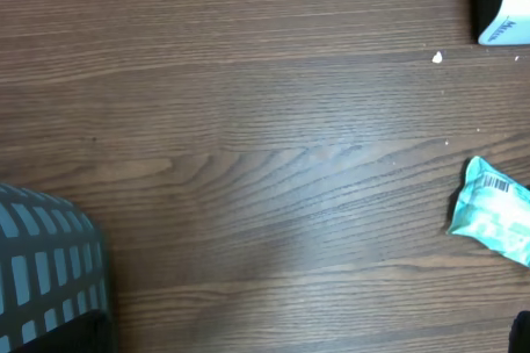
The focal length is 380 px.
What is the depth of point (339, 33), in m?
0.382
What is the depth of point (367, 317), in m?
0.381
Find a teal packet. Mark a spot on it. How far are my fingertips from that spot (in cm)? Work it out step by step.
Where the fingertips would meet: at (302, 332), depth ≈ 9.5 cm
Teal packet: at (498, 216), depth ≈ 37.3 cm
Ahead = object depth − fingertip depth = 37.3 − 9.5 = 27.8 cm
Right of the fingertips ≈ 19.2 cm
Down from the fingertips ≈ -1.6 cm
Straight-line distance = √(ahead² + right² + down²) = √(27.8² + 19.2² + (-1.6)²) = 33.8 cm
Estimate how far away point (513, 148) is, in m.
0.399
